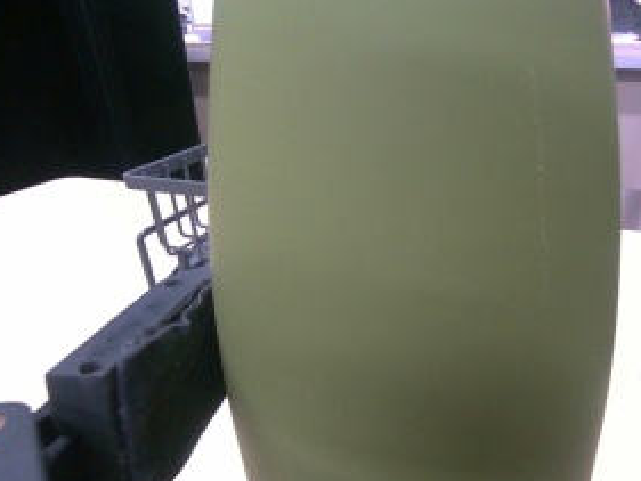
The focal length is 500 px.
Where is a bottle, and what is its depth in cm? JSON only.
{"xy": [416, 233], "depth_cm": 5.2}
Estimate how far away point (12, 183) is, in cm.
132.4
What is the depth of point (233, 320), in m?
0.066
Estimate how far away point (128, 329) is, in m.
0.070
